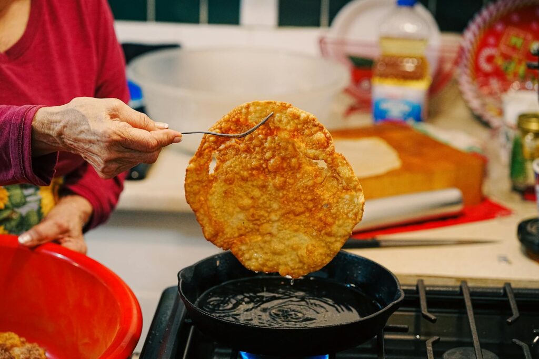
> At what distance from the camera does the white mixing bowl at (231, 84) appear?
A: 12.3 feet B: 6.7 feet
B: 6.7 feet
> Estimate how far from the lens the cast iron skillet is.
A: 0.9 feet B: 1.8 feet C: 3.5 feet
C: 3.5 feet
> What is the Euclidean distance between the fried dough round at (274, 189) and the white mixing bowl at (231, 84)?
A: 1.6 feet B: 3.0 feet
B: 3.0 feet
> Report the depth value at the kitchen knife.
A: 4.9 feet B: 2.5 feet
A: 4.9 feet
